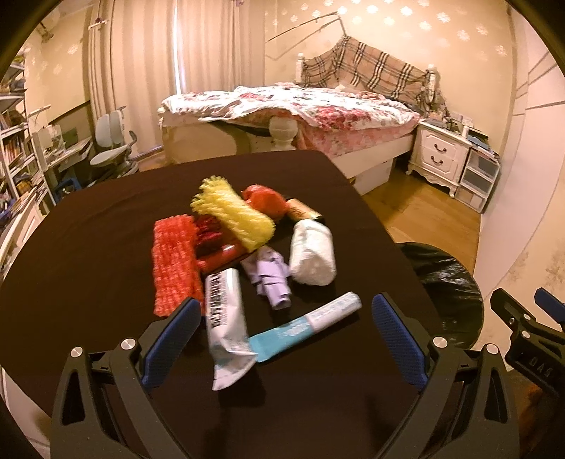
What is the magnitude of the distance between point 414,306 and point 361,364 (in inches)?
3.05

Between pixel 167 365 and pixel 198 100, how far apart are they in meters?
1.839

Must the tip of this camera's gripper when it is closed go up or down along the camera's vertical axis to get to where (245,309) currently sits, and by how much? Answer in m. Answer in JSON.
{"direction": "down", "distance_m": 0.025}

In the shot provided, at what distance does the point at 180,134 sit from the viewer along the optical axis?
1.438 metres

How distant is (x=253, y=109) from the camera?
0.617 metres

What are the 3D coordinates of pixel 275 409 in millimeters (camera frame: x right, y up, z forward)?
(-5, -115, 112)

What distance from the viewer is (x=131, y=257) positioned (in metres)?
0.215

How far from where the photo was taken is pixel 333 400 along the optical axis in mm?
115

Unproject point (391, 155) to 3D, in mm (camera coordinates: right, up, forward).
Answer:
(800, 610, 1385)

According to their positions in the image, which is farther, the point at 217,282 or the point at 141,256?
the point at 141,256

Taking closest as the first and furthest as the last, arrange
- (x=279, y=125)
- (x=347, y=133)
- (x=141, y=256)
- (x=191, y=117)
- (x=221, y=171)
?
(x=141, y=256)
(x=221, y=171)
(x=279, y=125)
(x=347, y=133)
(x=191, y=117)

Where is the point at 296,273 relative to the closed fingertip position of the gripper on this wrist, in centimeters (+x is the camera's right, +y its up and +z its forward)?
(1.1, 0.6, 4.6)

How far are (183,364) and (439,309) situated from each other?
47.9cm

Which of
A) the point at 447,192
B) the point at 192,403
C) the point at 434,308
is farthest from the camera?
the point at 447,192

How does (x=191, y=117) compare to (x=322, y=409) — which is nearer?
(x=322, y=409)

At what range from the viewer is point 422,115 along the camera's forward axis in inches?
58.31

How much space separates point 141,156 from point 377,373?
9.763 ft

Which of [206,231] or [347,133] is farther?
[347,133]

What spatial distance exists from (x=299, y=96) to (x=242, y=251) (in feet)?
3.662

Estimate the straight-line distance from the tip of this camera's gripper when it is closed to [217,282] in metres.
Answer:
0.063

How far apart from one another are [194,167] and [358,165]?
978mm

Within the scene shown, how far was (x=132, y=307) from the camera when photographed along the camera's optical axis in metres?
0.167

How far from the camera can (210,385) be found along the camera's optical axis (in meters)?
0.123

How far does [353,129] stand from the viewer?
0.854 meters

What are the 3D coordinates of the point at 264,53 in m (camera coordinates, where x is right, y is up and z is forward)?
(-0.299, 2.812, 2.404)

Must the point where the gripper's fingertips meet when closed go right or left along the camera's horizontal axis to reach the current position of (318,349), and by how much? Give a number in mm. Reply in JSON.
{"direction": "right", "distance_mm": 26}

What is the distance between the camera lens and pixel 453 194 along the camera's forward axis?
147.4 cm
